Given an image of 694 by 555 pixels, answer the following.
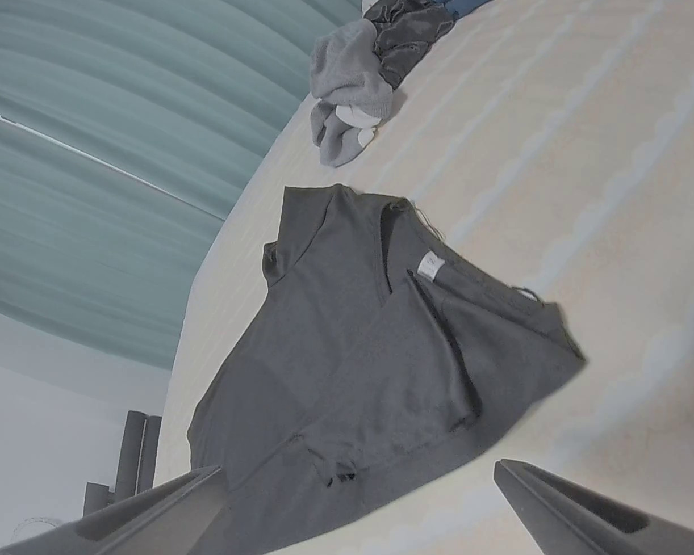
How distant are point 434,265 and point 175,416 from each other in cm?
92.1

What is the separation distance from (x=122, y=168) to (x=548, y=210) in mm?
1935

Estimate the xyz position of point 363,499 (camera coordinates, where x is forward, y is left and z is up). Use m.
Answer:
(0.157, -0.011, -0.143)

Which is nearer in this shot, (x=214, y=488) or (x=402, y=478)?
(x=214, y=488)

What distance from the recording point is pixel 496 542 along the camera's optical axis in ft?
0.32

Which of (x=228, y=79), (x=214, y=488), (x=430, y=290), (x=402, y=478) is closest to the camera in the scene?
(x=214, y=488)

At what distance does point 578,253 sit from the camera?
136 millimetres

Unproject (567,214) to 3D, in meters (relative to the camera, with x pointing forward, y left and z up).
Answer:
(0.150, -0.130, 0.042)

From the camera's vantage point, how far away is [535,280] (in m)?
0.15

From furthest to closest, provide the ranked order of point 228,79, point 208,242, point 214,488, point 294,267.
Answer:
point 208,242 > point 228,79 > point 294,267 > point 214,488

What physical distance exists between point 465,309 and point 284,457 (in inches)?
8.66

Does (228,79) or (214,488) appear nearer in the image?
(214,488)

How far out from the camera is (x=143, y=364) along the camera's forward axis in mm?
2236

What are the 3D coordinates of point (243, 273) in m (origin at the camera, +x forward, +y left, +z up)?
(0.656, 0.236, 0.012)

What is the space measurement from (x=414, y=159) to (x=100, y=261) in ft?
7.16

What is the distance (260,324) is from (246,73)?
1437 millimetres

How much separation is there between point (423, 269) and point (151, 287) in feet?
7.20

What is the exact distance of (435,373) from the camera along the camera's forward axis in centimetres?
16.3

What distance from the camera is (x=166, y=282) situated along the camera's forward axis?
187.5cm

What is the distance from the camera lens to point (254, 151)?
1.52 meters

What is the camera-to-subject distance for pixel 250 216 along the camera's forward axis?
0.91 m

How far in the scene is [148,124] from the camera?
130.1 centimetres

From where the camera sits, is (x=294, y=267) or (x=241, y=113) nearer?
(x=294, y=267)
